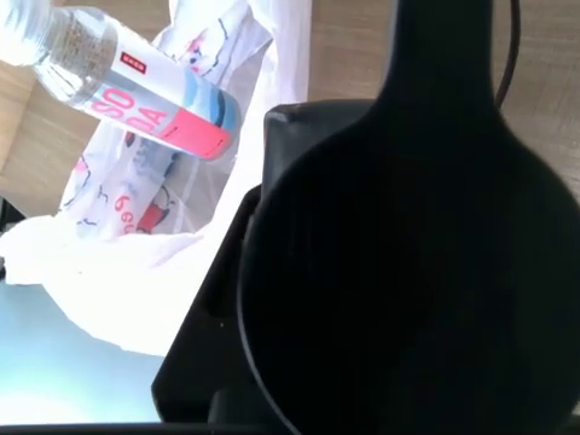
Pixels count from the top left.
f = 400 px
From the camera, the spot at pixel x=97, y=231 is more distant than the spot at pixel x=270, y=98 by 0.13 meters.
In the real scene, the spot at pixel x=100, y=230 and the spot at pixel x=270, y=98 are separated by 0.23 meters, point to point.
The camera is separated from the spot at pixel x=167, y=313 by 0.29 meters.
The actual distance between the spot at pixel x=40, y=59 and the spot at pixel x=96, y=179 is close to 0.19 meters.
As for the spot at pixel x=40, y=59 and the spot at pixel x=96, y=179, the farther away is the spot at pixel x=96, y=179.
